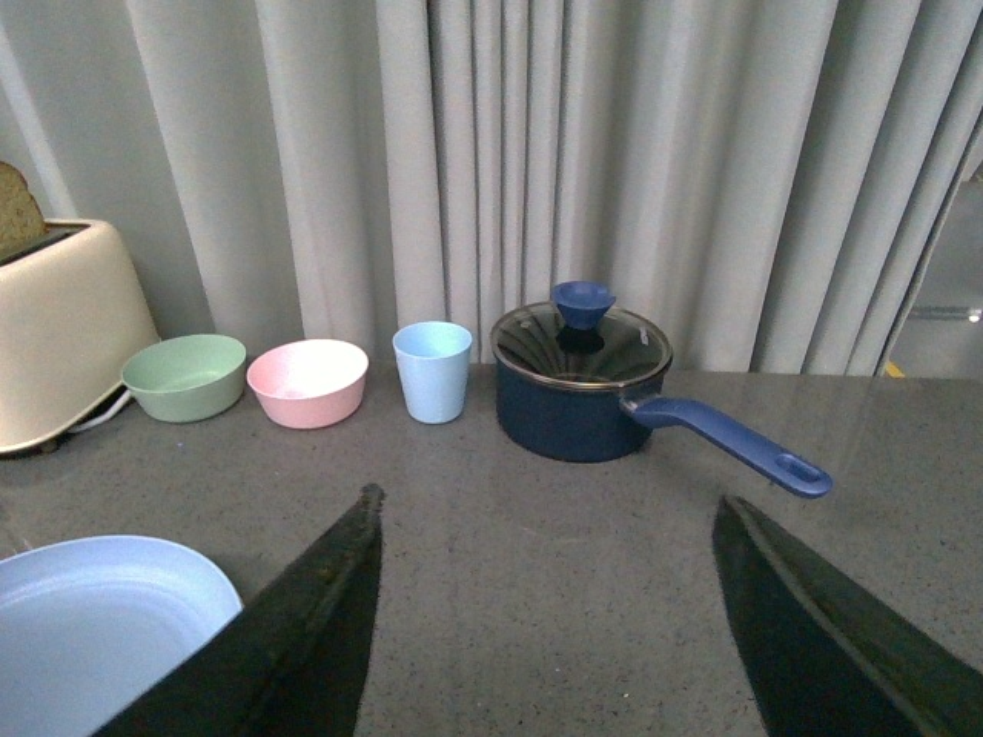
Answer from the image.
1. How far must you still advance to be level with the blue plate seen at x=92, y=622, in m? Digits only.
0.177
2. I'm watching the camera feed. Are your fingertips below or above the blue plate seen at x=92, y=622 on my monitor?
above
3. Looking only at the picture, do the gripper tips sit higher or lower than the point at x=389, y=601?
higher
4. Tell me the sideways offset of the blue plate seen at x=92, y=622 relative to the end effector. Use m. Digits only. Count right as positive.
-0.261
